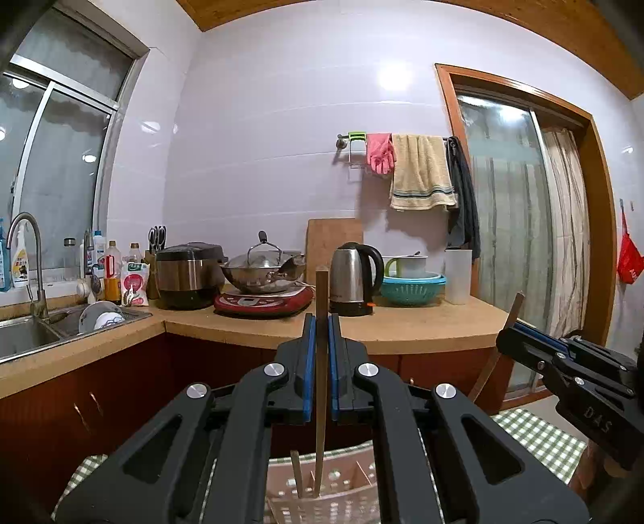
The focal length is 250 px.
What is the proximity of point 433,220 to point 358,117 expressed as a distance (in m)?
0.639

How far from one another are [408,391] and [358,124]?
1.279 metres

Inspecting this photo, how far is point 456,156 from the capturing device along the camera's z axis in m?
0.961

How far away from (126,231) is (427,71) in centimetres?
191.4

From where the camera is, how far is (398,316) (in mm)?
757

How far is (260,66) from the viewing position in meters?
1.185

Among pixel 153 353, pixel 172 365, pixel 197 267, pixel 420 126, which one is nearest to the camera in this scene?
pixel 153 353

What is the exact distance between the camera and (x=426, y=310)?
31.43 inches

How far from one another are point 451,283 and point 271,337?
2.293 feet

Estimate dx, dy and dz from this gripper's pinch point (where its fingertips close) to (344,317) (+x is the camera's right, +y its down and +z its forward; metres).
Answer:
(0.072, 0.146, 0.645)

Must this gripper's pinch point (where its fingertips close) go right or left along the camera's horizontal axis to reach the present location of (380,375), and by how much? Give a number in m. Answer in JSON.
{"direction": "right", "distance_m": 0.020}

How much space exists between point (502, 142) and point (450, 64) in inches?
24.45

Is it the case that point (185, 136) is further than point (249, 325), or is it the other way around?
point (185, 136)

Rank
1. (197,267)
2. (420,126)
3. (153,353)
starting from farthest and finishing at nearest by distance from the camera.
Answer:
(420,126)
(197,267)
(153,353)

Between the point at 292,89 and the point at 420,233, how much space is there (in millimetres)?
1049

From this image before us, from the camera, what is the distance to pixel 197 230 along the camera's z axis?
1274 millimetres

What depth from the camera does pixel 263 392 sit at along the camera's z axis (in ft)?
0.226

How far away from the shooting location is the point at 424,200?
3.289 feet

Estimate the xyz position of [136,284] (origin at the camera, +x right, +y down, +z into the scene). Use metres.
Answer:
(-0.770, 0.101, 0.816)

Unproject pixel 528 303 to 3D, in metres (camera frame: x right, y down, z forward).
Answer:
(1.388, 0.288, 1.218)

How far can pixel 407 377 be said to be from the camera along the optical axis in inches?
22.29

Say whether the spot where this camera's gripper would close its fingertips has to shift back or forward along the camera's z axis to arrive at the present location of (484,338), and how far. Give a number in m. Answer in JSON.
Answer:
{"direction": "forward", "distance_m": 0.382}

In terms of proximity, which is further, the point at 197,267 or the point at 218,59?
the point at 218,59

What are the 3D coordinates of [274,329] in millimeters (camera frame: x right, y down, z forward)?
(-131, 190, 659)

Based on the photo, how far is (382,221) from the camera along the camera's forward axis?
1.116 metres

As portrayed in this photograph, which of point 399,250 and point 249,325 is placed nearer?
point 249,325

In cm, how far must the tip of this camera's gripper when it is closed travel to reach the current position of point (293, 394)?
6.1
